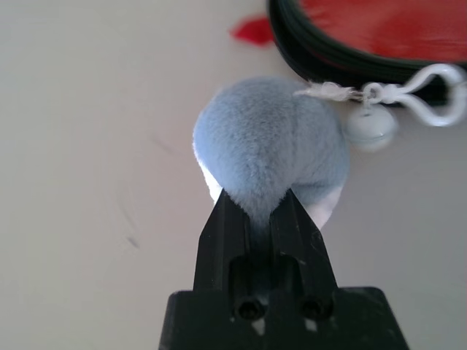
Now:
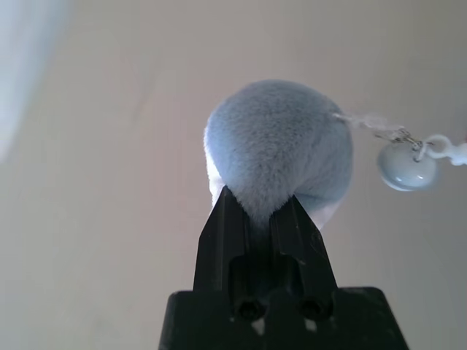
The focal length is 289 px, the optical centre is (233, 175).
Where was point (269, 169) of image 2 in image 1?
moved
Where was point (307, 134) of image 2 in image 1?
moved
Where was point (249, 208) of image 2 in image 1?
moved
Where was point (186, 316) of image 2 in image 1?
on the gripper
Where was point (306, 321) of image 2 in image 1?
on the gripper
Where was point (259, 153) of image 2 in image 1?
moved
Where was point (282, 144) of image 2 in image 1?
moved
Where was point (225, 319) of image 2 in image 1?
on the gripper
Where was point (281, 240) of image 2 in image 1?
on the gripper
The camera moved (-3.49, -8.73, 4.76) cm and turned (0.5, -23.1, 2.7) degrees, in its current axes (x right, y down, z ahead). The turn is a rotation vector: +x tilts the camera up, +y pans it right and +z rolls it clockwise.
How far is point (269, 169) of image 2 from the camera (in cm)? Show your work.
In image 1: it moved, so can't triangulate
Estimated depth ≈ 10.7 cm
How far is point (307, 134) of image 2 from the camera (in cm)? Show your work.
In image 1: it moved, so can't triangulate
Estimated depth ≈ 11.5 cm
